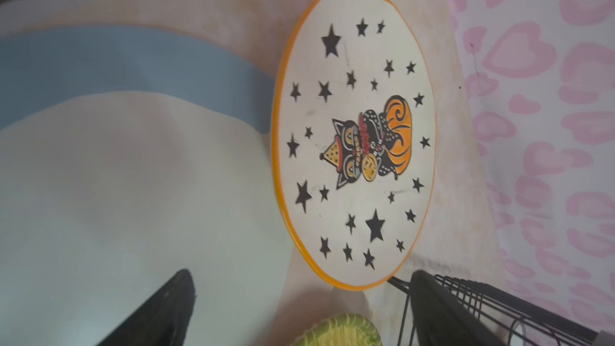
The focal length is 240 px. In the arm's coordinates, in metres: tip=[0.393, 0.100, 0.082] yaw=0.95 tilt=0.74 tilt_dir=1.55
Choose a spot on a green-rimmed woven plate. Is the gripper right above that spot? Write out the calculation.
Green-rimmed woven plate: pixel (343, 338)
Where the gripper would land: (224, 223)
Error right in the picture ≈ 0.094 m
Error up in the picture ≈ -0.111 m
Picture right, in the arm's axes = (cos(yaw), sin(yaw)) = (cos(0.95), sin(0.95)) = (0.582, 0.813)
Picture up, in the arm's axes = (-sin(yaw), cos(yaw)) = (-0.813, 0.582)
Move = error right × picture right + error up × picture up = 0.094 × (0.582, 0.813) + (-0.111) × (-0.813, 0.582) = (0.145, 0.012) m
Goal = tip + move = (0.393, 0.100) + (0.145, 0.012) = (0.538, 0.112) m
Distance to move = √(0.145² + 0.012²) = 0.145 m
Lined up (within 0.02 m)? 0.145 ≥ 0.02, so no
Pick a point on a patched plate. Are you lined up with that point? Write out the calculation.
Patched plate: pixel (352, 131)
Where the gripper would land: (224, 223)
Error right in the picture ≈ 0.107 m
Error up in the picture ≈ 0.055 m
Picture right, in the arm's axes = (cos(yaw), sin(yaw)) = (cos(0.95), sin(0.95)) = (0.582, 0.813)
Picture up, in the arm's axes = (-sin(yaw), cos(yaw)) = (-0.813, 0.582)
Move = error right × picture right + error up × picture up = 0.107 × (0.582, 0.813) + 0.055 × (-0.813, 0.582) = (0.018, 0.119) m
Goal = tip + move = (0.393, 0.100) + (0.018, 0.119) = (0.411, 0.219) m
Distance to move = √(0.018² + 0.119²) = 0.120 m
Lined up (within 0.02 m)? 0.120 ≥ 0.02, so no
